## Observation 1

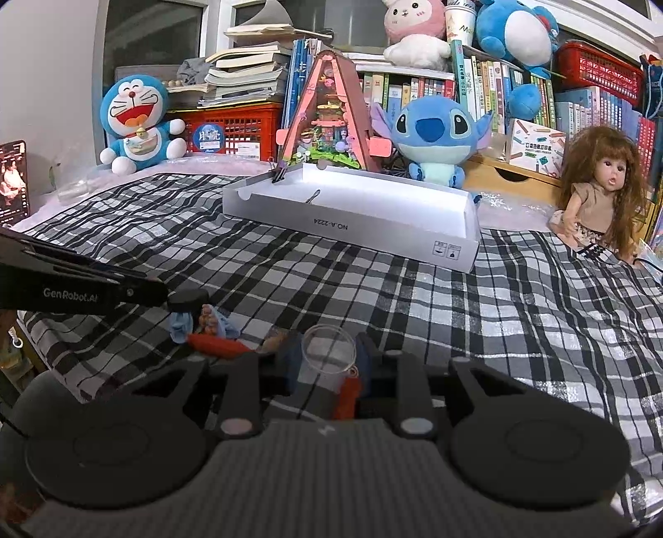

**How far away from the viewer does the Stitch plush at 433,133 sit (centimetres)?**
43.5 cm

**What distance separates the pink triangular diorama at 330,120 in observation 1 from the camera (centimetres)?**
51.3 cm

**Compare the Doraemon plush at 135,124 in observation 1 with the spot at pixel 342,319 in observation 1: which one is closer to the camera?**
the spot at pixel 342,319 in observation 1

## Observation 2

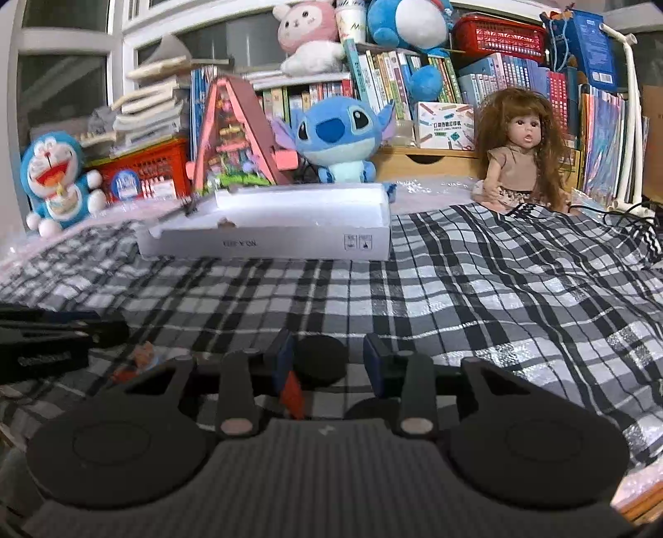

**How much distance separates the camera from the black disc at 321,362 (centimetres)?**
16.8 cm

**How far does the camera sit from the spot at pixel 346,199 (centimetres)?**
49.2 cm

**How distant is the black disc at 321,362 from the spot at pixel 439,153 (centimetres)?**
52.8 cm

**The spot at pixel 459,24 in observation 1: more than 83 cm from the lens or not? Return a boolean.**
false

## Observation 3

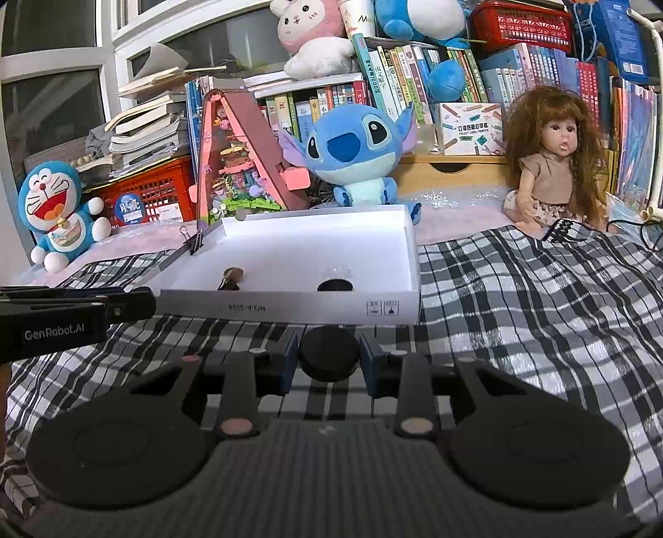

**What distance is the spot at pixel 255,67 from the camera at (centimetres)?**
73.2 cm

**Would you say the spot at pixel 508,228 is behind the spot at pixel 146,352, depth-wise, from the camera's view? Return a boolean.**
true

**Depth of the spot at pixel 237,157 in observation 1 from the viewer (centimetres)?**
66.2 cm

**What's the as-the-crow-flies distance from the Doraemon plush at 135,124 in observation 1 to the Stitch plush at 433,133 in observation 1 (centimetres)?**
63.3 cm

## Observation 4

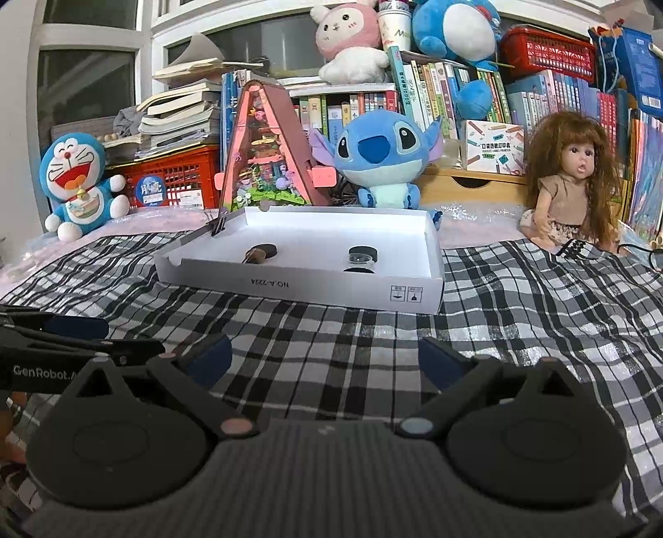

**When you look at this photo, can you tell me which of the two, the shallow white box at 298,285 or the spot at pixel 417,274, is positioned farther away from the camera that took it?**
the spot at pixel 417,274

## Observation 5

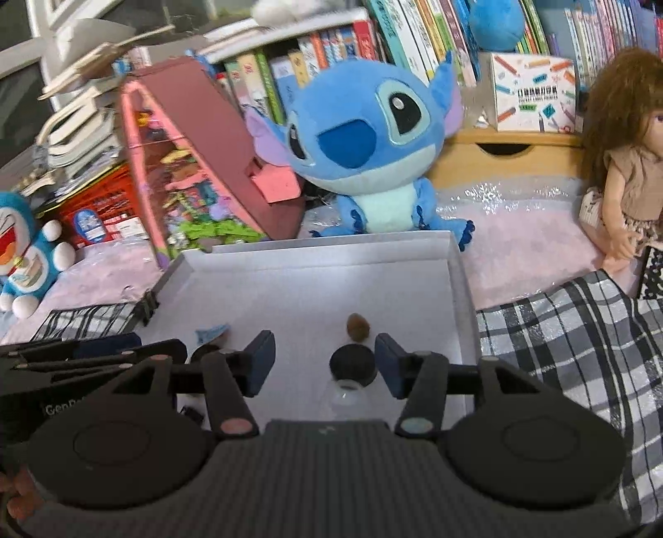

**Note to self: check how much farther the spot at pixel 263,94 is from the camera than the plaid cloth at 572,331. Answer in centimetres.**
17.5 cm

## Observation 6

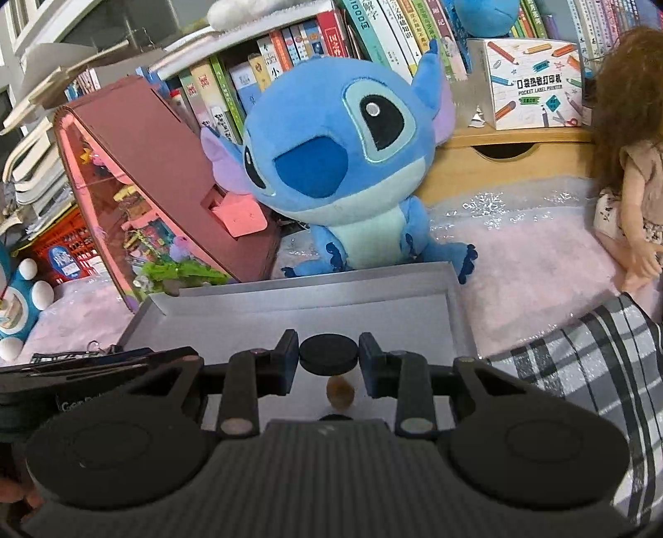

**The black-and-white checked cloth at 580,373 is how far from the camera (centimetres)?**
13.7 cm

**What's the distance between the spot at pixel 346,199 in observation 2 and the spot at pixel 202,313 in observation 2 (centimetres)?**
32.7 cm

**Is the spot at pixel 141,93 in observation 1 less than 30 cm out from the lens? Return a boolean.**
false

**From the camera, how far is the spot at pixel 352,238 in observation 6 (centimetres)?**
23.5 cm

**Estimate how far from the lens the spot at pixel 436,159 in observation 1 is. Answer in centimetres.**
46.6 cm

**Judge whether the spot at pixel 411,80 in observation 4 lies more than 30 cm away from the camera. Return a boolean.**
true

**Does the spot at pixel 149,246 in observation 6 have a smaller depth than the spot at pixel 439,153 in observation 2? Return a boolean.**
true

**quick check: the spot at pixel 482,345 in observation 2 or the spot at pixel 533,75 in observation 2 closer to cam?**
the spot at pixel 482,345 in observation 2

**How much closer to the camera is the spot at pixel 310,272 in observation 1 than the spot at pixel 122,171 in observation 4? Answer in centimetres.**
34.0 cm

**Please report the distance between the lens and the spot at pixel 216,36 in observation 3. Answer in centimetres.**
67.2 cm

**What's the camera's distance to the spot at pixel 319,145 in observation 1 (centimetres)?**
54.1 cm

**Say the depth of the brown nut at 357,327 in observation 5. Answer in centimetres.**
22.9 cm

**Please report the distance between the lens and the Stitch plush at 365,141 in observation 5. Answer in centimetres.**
22.2 cm

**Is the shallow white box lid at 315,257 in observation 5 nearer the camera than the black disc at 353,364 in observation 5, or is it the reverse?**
the black disc

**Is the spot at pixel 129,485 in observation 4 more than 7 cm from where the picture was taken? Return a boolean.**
false

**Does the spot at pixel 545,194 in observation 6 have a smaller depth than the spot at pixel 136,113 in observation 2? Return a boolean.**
true

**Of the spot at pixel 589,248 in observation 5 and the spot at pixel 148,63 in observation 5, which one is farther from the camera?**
the spot at pixel 148,63 in observation 5

